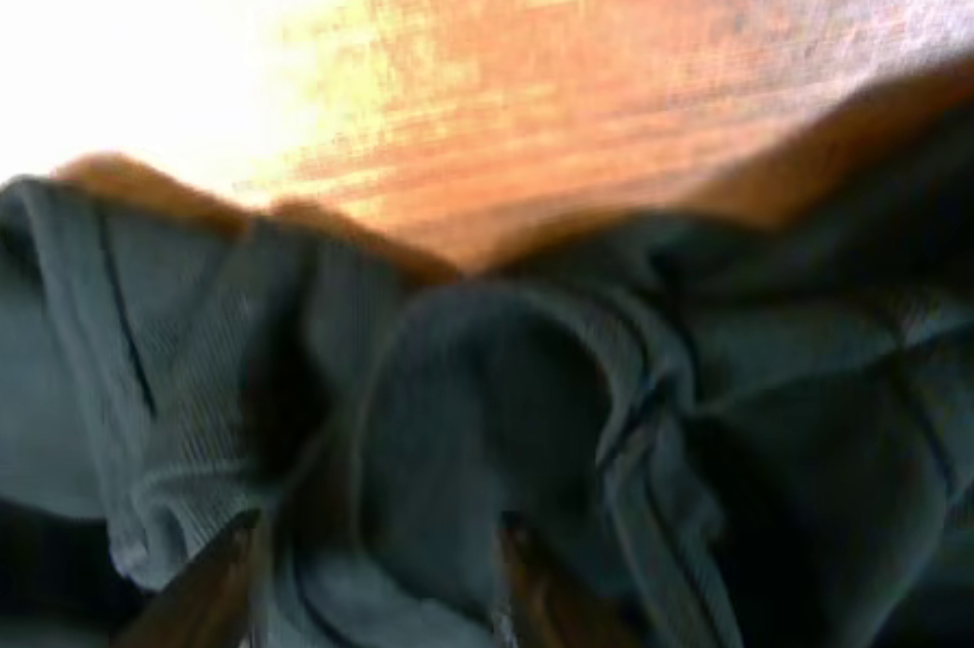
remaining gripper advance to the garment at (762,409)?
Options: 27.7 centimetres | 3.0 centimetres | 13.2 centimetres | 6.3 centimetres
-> 3.0 centimetres
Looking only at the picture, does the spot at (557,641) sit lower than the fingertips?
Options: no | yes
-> yes
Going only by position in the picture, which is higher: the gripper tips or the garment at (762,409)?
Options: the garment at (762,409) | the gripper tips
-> the garment at (762,409)
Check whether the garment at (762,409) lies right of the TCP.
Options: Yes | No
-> Yes
